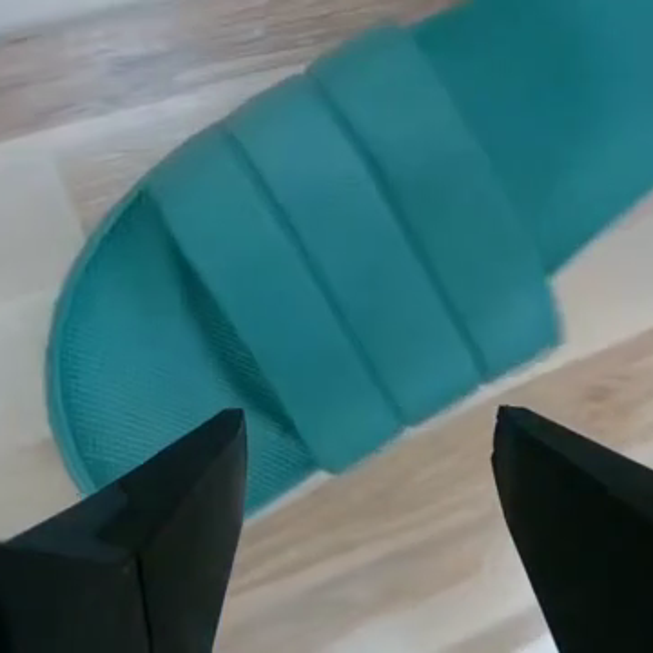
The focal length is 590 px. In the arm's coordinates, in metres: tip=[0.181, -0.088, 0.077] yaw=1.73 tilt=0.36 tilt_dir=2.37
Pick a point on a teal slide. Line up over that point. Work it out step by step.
Teal slide: pixel (307, 287)
Going straight down, the gripper lands at: (301, 374)
Error right in the image ≈ 0.001 m
Error up in the image ≈ 0.024 m
Image right, in the arm's axes = (cos(yaw), sin(yaw)) = (cos(1.73), sin(1.73)) = (-0.159, 0.987)
Image up, in the arm's axes = (-sin(yaw), cos(yaw)) = (-0.987, -0.159)
Move = error right × image right + error up × image up = 0.001 × (-0.159, 0.987) + 0.024 × (-0.987, -0.159) = (-0.024, -0.003) m
New position = tip + move = (0.181, -0.088) + (-0.024, -0.003) = (0.157, -0.091) m
Distance to move = √((-0.024)² + (-0.003)²) = 0.024 m
Already lined up (within 0.02 m)? 0.024 ≥ 0.02, so no
